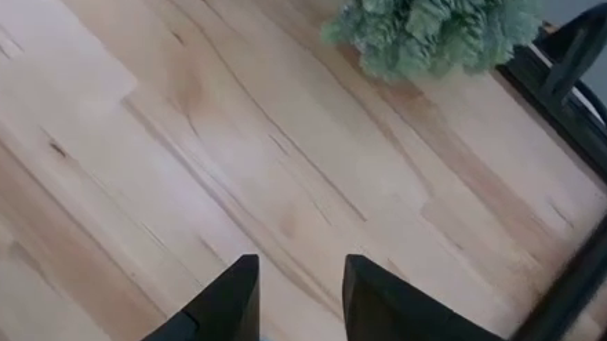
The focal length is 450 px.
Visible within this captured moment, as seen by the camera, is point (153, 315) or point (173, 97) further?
point (173, 97)

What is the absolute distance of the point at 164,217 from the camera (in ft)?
0.973

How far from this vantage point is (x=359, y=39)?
0.295 m

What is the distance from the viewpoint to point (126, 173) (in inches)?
11.69

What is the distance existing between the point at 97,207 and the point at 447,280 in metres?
0.255

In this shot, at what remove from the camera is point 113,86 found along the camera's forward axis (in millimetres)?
309

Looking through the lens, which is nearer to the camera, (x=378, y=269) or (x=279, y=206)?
(x=378, y=269)

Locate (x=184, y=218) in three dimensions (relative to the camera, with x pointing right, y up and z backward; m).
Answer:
(-0.082, -0.033, -0.300)

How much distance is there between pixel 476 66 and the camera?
300 mm

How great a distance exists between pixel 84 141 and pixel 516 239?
1.078ft

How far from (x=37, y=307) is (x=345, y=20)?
0.267 meters

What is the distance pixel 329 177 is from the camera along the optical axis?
333 mm

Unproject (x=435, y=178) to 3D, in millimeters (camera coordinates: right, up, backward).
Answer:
(100, -7, -353)

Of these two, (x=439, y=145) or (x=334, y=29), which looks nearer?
(x=334, y=29)

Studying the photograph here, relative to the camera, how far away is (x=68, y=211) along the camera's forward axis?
11.09 inches

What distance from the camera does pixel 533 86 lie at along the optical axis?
383 mm

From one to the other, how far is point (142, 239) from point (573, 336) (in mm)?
323

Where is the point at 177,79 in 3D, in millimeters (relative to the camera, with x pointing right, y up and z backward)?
(-92, 66, -322)

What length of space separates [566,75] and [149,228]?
1.126 feet

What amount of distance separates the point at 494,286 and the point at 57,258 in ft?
1.025

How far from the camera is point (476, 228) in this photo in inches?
13.86

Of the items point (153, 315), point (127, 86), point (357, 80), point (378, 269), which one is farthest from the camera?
point (357, 80)

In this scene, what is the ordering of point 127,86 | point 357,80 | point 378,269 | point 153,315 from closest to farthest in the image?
point 378,269 → point 153,315 → point 127,86 → point 357,80
